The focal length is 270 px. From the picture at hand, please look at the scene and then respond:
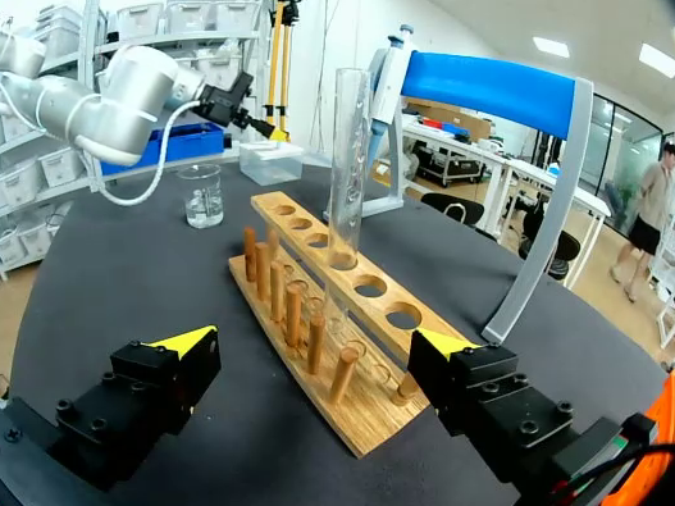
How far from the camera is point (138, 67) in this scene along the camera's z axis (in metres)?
0.21

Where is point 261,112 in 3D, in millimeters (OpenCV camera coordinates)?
(-496, -942, 1585)

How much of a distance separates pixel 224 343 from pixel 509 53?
6.49 metres

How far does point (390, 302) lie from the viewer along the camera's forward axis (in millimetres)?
158

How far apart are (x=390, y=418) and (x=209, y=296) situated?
0.681ft

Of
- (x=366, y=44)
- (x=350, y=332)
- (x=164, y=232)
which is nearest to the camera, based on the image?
(x=350, y=332)

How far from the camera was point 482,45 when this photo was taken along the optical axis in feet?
11.04

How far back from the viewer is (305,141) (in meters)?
2.50

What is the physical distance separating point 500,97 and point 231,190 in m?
0.47

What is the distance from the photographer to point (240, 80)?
0.39 meters

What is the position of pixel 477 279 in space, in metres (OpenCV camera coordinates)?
(0.186, 0.038, 0.326)

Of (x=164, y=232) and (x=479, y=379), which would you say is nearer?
(x=479, y=379)

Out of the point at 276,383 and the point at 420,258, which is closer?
the point at 276,383

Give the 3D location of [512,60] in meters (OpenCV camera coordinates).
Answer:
(3.989, -4.060, 3.832)

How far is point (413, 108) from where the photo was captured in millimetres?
2973

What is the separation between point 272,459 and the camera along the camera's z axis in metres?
0.14

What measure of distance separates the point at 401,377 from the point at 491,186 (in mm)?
1781

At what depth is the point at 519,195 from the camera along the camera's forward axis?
2563mm

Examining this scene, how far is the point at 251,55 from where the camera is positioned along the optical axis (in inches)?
62.32

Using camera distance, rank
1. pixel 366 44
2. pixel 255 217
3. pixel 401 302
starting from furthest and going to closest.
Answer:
pixel 366 44 → pixel 255 217 → pixel 401 302

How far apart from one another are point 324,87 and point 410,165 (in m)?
1.26

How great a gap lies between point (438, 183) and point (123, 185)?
10.864 feet

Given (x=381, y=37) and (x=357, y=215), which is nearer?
(x=357, y=215)
